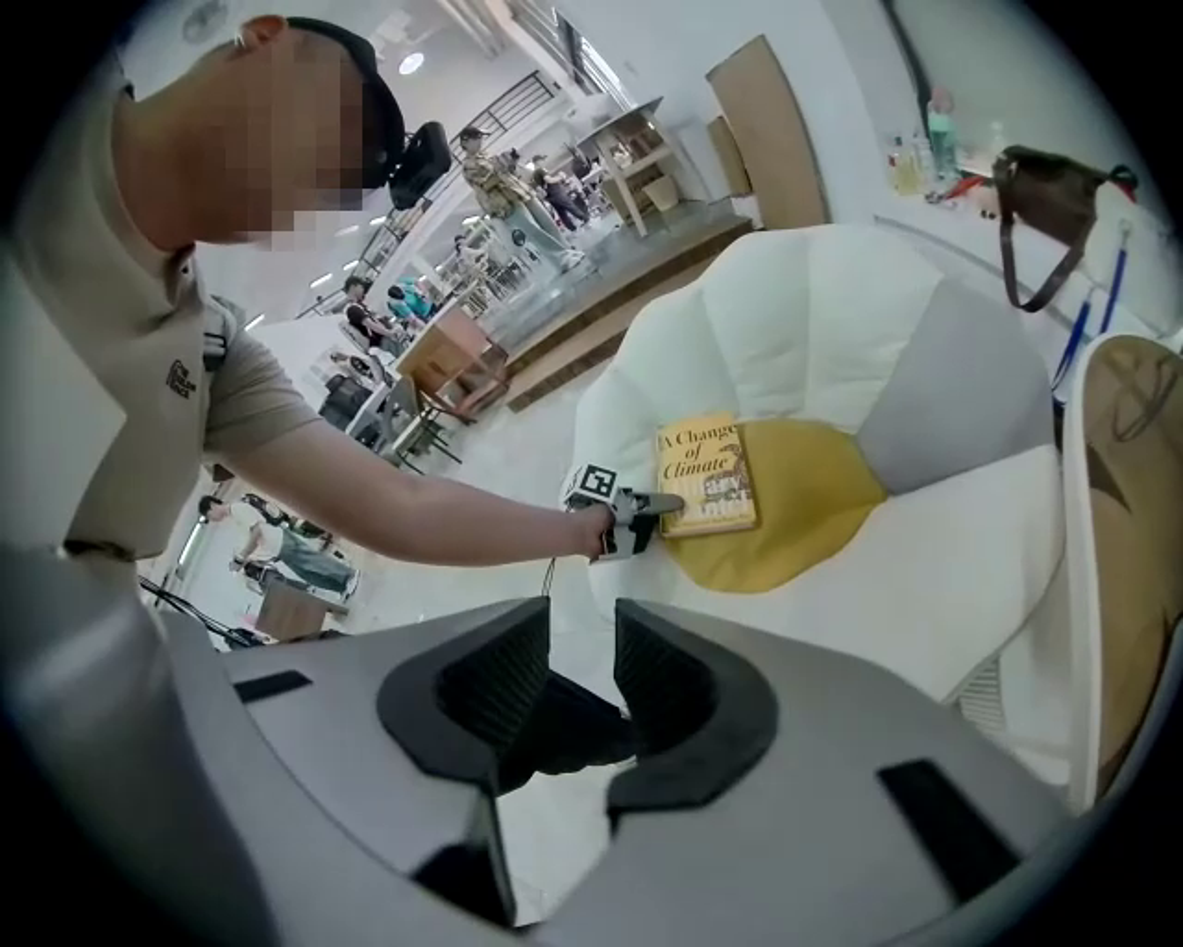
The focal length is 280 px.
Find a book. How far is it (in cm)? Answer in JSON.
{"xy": [707, 476], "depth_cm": 48.6}
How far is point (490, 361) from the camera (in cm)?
204.6
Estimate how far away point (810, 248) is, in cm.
35.2
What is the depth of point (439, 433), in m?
2.500
